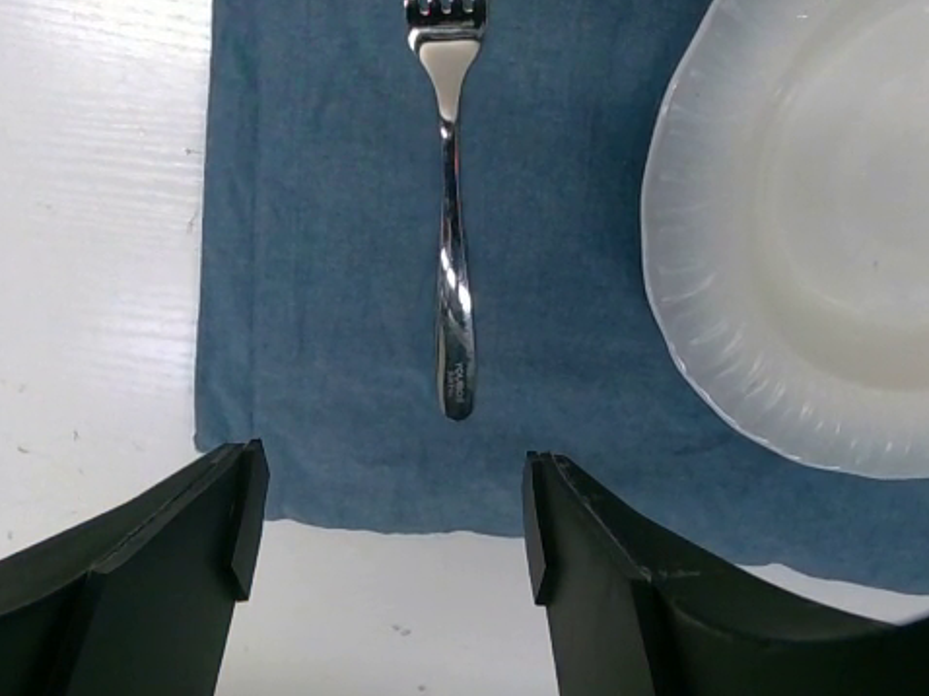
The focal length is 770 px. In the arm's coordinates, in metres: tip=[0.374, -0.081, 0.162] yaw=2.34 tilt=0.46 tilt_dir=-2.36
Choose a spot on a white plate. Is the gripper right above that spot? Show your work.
White plate: at (840, 212)
Spot straight below the gripper: (408, 266)
Error right in the picture ≈ 0.150 m
Error up in the picture ≈ 0.024 m
Picture right, in the arm's axes = (cos(yaw), sin(yaw)) = (cos(2.34), sin(2.34)) = (-0.696, 0.718)
Picture up, in the arm's axes = (-sin(yaw), cos(yaw)) = (-0.718, -0.696)
Move = error right × picture right + error up × picture up = 0.150 × (-0.696, 0.718) + 0.024 × (-0.718, -0.696) = (-0.122, 0.091) m
Target = tip + move = (0.374, -0.081) + (-0.122, 0.091) = (0.252, 0.010) m
Length of the move = √((-0.122)² + 0.091²) = 0.152 m
Lined up (within 0.02 m)? 0.152 ≥ 0.02, so no
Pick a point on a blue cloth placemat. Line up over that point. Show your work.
Blue cloth placemat: at (323, 189)
Spot straight below the gripper: (408, 266)
Error right in the picture ≈ -0.030 m
Error up in the picture ≈ 0.028 m
Picture right, in the arm's axes = (cos(yaw), sin(yaw)) = (cos(2.34), sin(2.34)) = (-0.696, 0.718)
Picture up, in the arm's axes = (-sin(yaw), cos(yaw)) = (-0.718, -0.696)
Move = error right × picture right + error up × picture up = -0.030 × (-0.696, 0.718) + 0.028 × (-0.718, -0.696) = (0.001, -0.041) m
Target = tip + move = (0.374, -0.081) + (0.001, -0.041) = (0.375, -0.122) m
Length of the move = √(0.001² + (-0.041)²) = 0.041 m
Lined up before moving (within 0.02 m)? 0.041 ≥ 0.02, so no
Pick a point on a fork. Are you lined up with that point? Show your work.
Fork: at (444, 22)
Spot straight below the gripper: (408, 266)
Error right in the picture ≈ 0.011 m
Error up in the picture ≈ 0.082 m
Picture right, in the arm's axes = (cos(yaw), sin(yaw)) = (cos(2.34), sin(2.34)) = (-0.696, 0.718)
Picture up, in the arm's axes = (-sin(yaw), cos(yaw)) = (-0.718, -0.696)
Move = error right × picture right + error up × picture up = 0.011 × (-0.696, 0.718) + 0.082 × (-0.718, -0.696) = (-0.067, -0.049) m
Target = tip + move = (0.374, -0.081) + (-0.067, -0.049) = (0.307, -0.130) m
Length of the move = √((-0.067)² + (-0.049)²) = 0.083 m
Lined up (within 0.02 m)? 0.083 ≥ 0.02, so no
